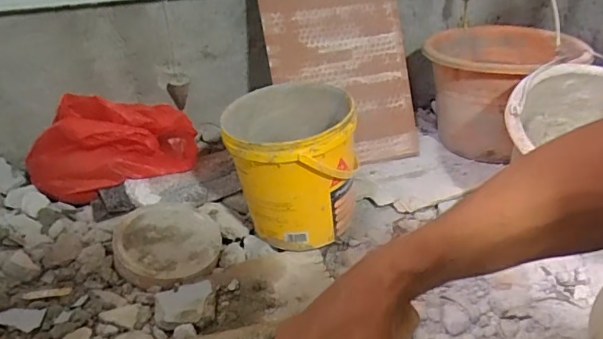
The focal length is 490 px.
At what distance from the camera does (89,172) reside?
33.49 inches

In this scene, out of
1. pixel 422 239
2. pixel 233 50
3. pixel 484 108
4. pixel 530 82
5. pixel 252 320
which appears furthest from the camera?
pixel 233 50

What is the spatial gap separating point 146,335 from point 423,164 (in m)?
0.563

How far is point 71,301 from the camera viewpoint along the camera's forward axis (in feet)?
2.117

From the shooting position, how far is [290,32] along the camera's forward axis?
87.7cm

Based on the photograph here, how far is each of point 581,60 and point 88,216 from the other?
85.6cm

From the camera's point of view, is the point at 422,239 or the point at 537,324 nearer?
the point at 422,239

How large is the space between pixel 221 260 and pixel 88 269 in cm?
19.0

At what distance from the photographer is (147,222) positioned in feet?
2.447

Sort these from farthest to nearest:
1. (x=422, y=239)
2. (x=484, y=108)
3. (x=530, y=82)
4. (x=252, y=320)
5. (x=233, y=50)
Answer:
1. (x=233, y=50)
2. (x=484, y=108)
3. (x=530, y=82)
4. (x=252, y=320)
5. (x=422, y=239)

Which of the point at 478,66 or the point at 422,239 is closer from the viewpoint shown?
the point at 422,239

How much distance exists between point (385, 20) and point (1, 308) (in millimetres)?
772

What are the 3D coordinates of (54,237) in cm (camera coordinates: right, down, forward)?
(-39.7, 11.0, 78.3)

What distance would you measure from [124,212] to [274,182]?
315 mm

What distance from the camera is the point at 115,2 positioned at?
84.8 centimetres

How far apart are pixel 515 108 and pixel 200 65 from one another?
58.9 centimetres

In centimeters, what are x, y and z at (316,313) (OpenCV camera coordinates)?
(1.0, 9.9, 33.6)

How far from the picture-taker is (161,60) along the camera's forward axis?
941 mm

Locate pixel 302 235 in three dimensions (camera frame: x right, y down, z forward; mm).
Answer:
(1, 98, 718)

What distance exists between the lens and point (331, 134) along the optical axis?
628mm

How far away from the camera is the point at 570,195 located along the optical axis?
1.055 feet

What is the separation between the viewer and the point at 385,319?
0.319 m

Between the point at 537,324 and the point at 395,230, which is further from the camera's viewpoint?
the point at 395,230
